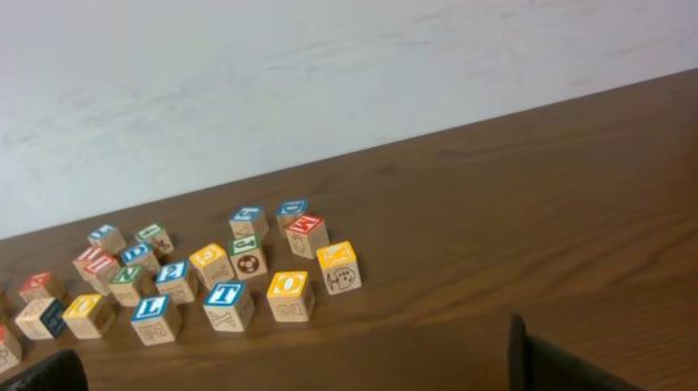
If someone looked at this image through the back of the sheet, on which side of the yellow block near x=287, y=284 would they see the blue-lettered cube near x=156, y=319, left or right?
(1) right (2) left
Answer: 1
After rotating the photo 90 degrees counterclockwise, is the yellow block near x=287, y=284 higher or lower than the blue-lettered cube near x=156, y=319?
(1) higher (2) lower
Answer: 1
